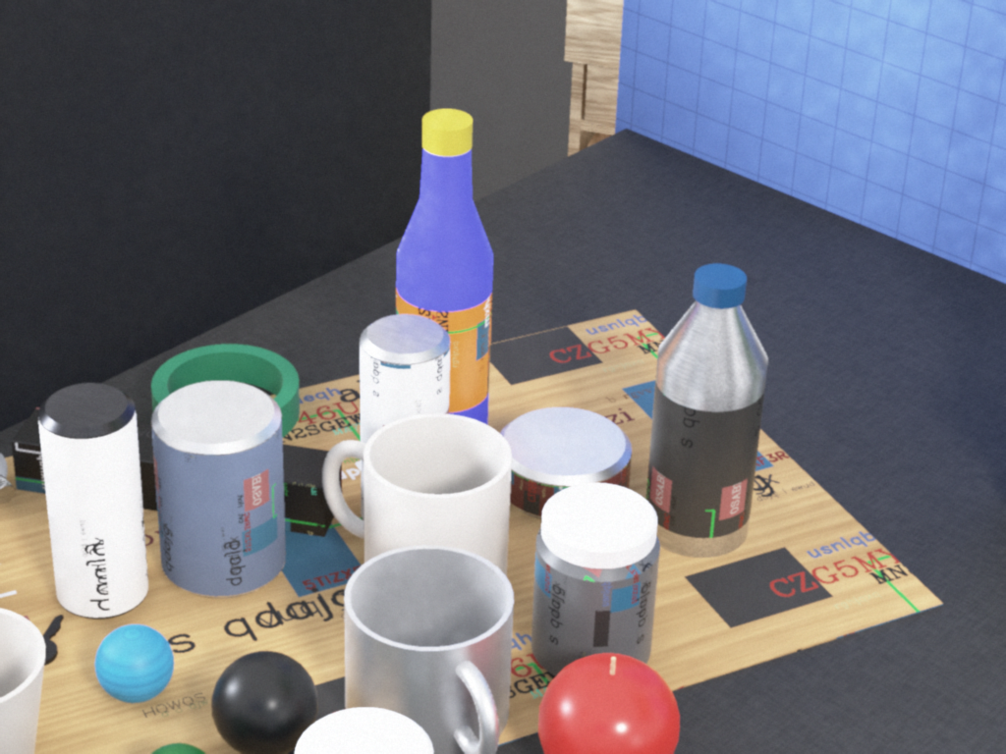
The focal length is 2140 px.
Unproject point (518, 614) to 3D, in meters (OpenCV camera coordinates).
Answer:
(0.009, 0.139, 1.257)

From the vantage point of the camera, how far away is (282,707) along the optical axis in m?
1.11

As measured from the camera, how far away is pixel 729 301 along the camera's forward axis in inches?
48.48

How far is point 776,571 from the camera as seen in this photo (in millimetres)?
1299

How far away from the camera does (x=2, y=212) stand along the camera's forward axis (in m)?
1.66

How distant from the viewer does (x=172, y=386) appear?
1426 mm

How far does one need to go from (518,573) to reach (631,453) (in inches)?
4.54

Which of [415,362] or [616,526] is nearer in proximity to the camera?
[616,526]

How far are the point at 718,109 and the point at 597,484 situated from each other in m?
0.61

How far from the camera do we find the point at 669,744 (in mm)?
1110

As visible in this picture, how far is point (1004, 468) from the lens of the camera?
140.1 centimetres

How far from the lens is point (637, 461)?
1.39 m

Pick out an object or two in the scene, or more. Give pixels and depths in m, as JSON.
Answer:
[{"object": "mug", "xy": [432, 615], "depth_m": 1.202}]

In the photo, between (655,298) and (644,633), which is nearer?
(644,633)

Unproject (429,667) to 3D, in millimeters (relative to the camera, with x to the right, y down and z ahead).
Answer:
(-38, 150, 1110)

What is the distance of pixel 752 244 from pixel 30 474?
0.60 metres

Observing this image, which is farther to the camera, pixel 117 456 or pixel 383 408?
pixel 383 408

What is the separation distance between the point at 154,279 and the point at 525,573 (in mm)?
639
